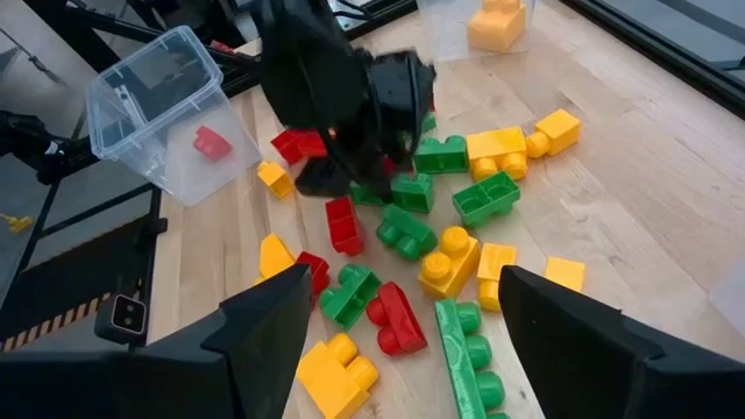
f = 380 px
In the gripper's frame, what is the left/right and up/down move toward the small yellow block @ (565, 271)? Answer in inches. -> You'd move 6.2 in to the right and 4.3 in down.
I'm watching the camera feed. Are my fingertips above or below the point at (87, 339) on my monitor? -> In the picture, the fingertips are above the point at (87, 339).
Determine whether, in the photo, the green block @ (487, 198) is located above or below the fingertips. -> The green block @ (487, 198) appears above the fingertips in the photo.
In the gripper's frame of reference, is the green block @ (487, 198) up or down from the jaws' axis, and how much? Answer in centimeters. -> In the gripper frame, the vertical correction needed to align with the green block @ (487, 198) is 6.8 cm down.
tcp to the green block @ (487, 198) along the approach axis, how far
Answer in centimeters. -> Looks like 27.3 cm.
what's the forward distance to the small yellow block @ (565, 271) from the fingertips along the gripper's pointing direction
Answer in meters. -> Roughly 0.194 m.
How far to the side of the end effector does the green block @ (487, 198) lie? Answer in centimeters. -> Best guess: 10.6 cm to the right.
